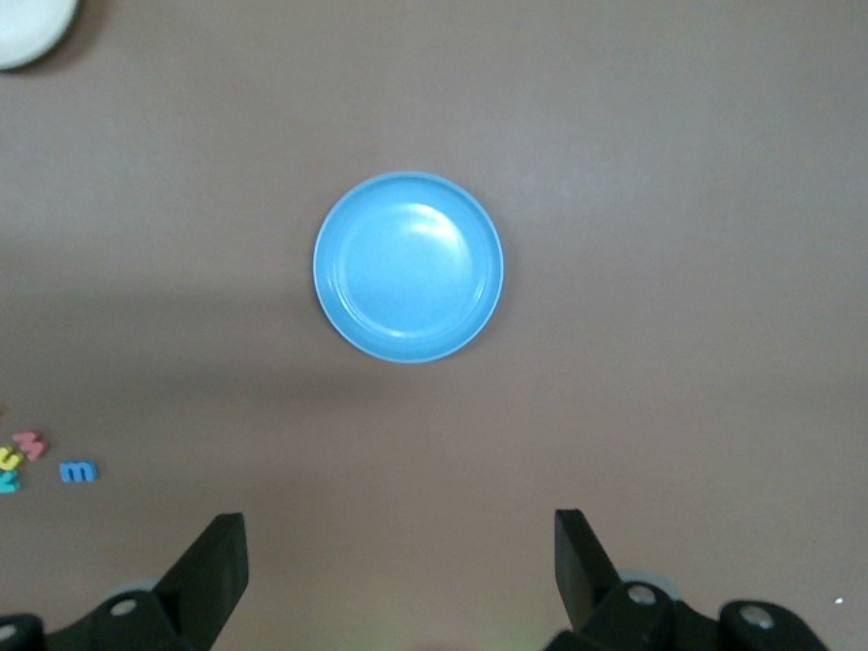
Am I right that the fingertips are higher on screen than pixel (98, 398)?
No.
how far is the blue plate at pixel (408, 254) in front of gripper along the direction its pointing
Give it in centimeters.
The blue plate at pixel (408, 254): 41.0 cm.
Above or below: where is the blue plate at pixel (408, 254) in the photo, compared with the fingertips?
In the photo, the blue plate at pixel (408, 254) is above the fingertips.
